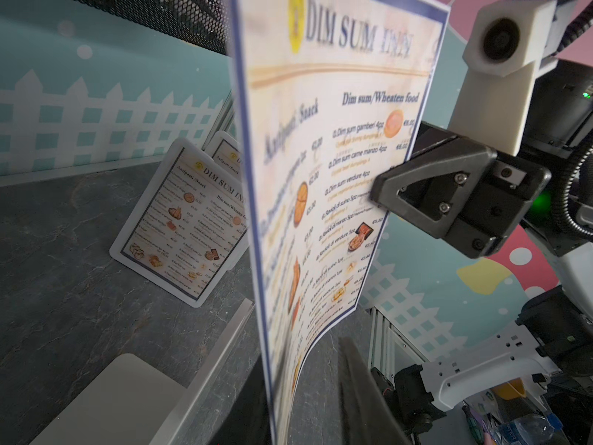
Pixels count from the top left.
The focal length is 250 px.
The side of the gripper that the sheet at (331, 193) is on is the right.
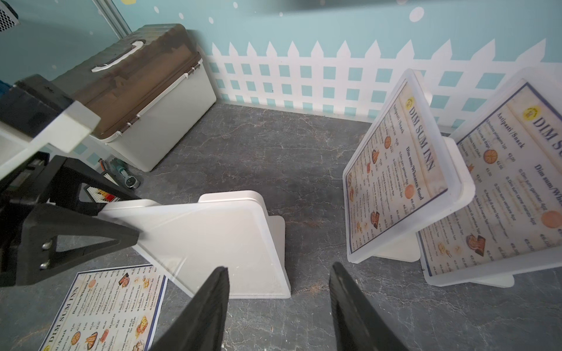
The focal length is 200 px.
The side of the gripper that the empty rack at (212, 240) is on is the left.
